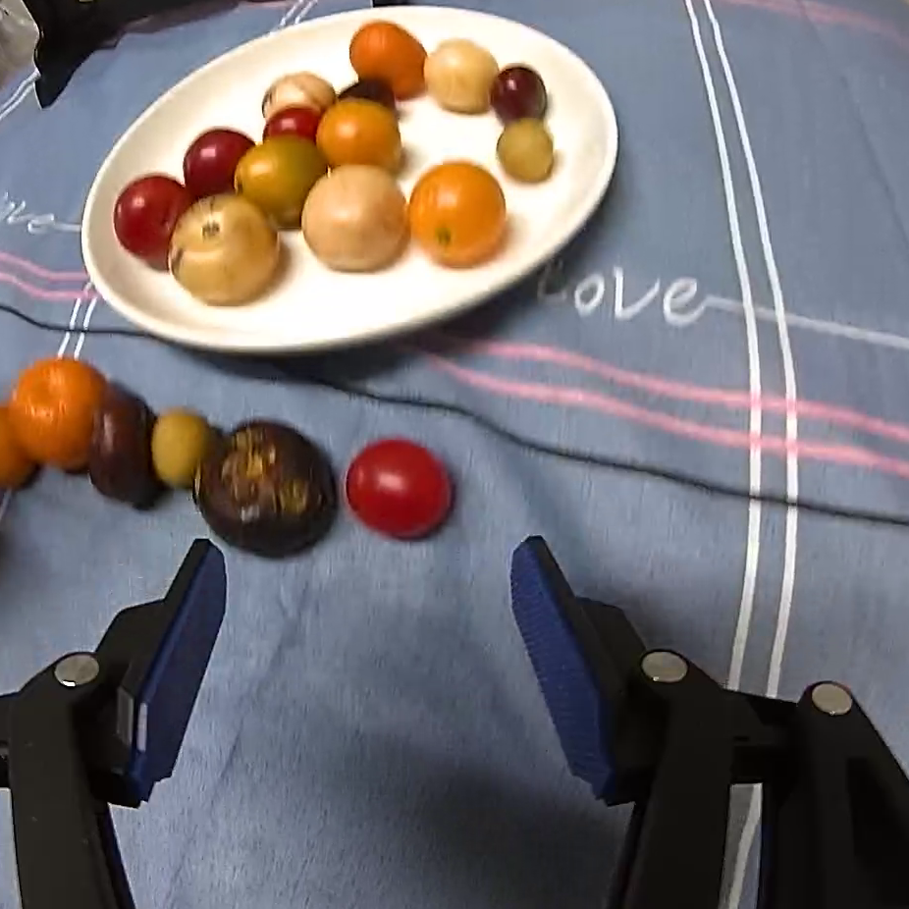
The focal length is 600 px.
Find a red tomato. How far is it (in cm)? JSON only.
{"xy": [398, 489], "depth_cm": 17.1}
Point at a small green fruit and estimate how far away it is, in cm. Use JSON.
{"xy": [180, 444], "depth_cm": 20.2}
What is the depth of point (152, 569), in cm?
20.2
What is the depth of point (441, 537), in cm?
18.1
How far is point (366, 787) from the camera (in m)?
0.147
